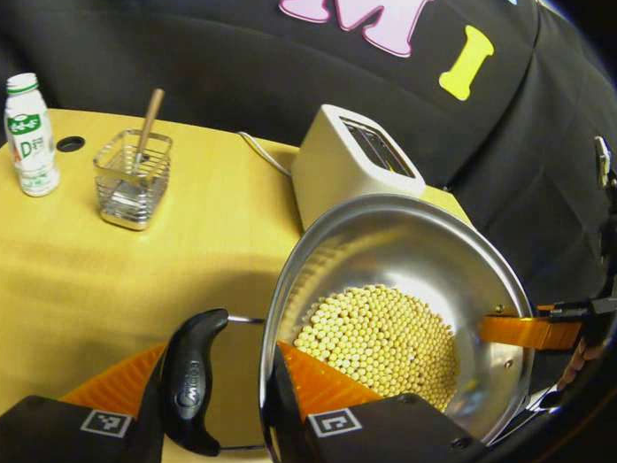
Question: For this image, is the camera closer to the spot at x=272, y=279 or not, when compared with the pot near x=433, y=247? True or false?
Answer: False

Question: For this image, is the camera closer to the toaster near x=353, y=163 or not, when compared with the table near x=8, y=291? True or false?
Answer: False

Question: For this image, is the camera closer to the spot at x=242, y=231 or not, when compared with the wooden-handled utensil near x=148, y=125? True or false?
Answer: False

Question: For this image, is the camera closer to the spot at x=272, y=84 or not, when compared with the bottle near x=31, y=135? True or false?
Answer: False

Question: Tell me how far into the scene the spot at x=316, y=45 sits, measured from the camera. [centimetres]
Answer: About 54.5 centimetres

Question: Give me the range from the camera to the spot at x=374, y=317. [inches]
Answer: About 8.9 inches

